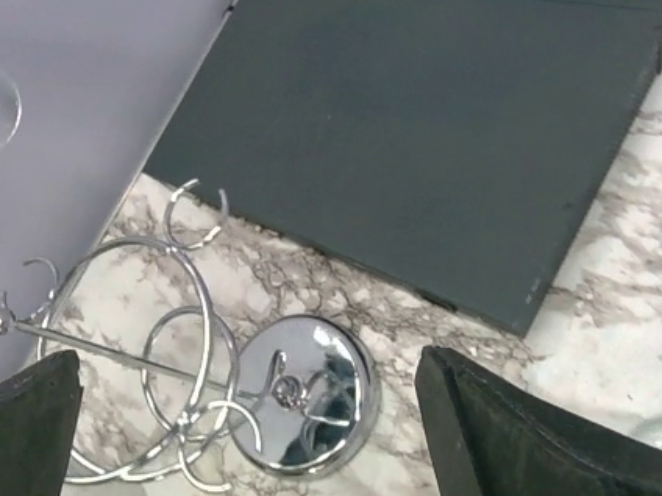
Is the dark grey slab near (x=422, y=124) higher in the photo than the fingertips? Yes.
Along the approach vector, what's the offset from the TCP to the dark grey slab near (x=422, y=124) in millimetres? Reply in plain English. Roughly 368 mm.
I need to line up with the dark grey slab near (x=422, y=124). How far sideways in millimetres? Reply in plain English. Around 134 mm to the right.
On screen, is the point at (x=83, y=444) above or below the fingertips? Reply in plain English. In the photo, the point at (x=83, y=444) is below the fingertips.
